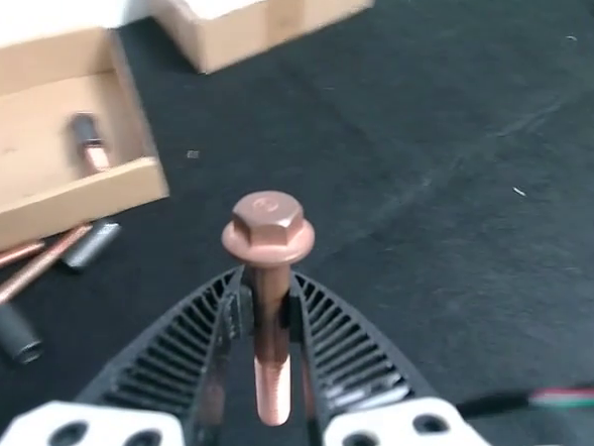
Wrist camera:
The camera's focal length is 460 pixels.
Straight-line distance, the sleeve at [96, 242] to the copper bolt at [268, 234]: 199 millimeters.
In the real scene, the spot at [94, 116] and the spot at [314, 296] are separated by 273 millimeters, point to point.
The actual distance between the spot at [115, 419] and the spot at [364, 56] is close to 363 millimeters.
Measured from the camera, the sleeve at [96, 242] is 273 millimeters away.
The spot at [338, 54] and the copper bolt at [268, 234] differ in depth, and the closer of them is the copper bolt at [268, 234].
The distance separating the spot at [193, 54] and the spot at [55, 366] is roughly 238 millimeters.
